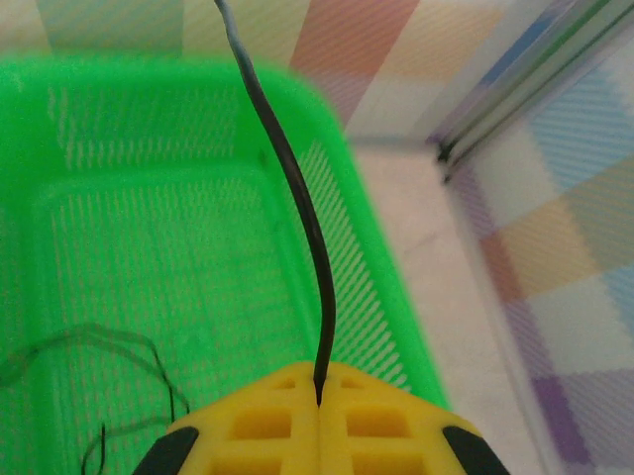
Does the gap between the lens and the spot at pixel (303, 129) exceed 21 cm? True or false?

True

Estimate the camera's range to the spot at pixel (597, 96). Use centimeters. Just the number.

36.0

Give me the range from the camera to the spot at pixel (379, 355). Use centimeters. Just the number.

27.3

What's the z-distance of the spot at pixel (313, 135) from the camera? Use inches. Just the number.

12.2

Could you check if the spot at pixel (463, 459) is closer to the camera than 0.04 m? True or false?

False

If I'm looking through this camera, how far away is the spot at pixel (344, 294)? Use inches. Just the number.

11.9

